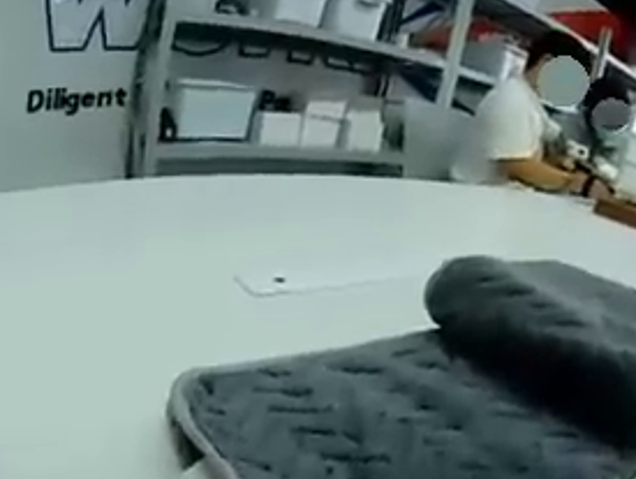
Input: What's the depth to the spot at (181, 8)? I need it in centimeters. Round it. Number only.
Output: 191
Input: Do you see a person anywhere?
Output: yes
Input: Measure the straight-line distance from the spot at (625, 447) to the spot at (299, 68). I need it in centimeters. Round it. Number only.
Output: 287
